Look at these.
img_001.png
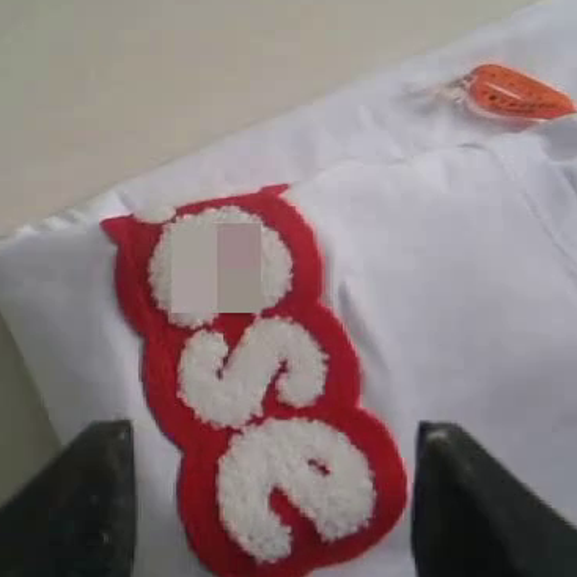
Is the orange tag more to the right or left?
Right.
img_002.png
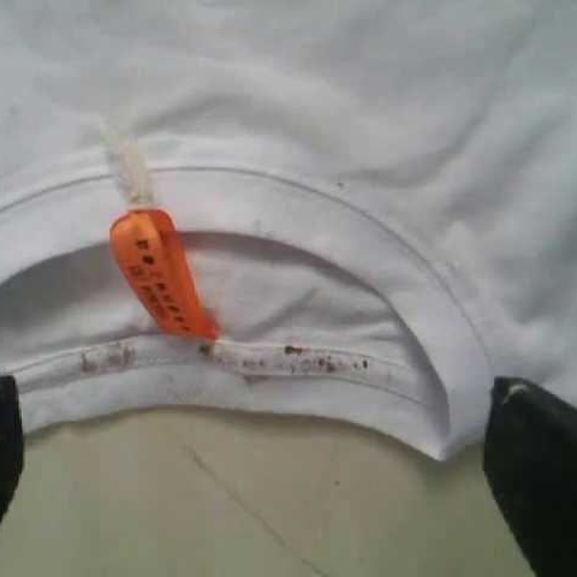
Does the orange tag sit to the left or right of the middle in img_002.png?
Left.
